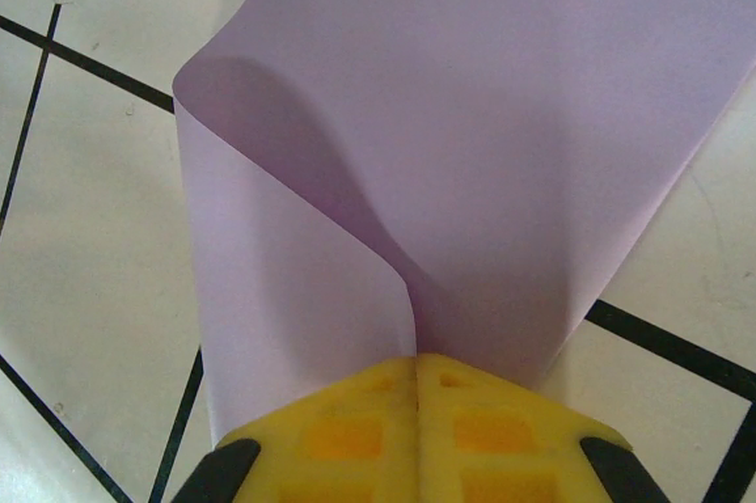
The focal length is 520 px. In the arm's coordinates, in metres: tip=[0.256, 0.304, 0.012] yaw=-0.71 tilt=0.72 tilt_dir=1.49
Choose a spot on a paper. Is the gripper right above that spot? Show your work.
Paper: pixel (478, 67)
Where the gripper would land: (423, 381)
Gap right in the picture ≈ 0.013 m
Gap up in the picture ≈ 0.056 m
Picture right, in the arm's axes = (cos(yaw), sin(yaw)) = (cos(-0.71), sin(-0.71)) = (0.758, -0.652)
Picture up, in the arm's axes = (-sin(yaw), cos(yaw)) = (0.652, 0.758)
Move = gap right × picture right + gap up × picture up = 0.013 × (0.758, -0.652) + 0.056 × (0.652, 0.758) = (0.046, 0.034) m
New position = tip + move = (0.256, 0.304) + (0.046, 0.034) = (0.302, 0.338) m
Distance to move = √(0.046² + 0.034²) = 0.057 m
Lined up (within 0.02 m)? 0.057 ≥ 0.02, so no
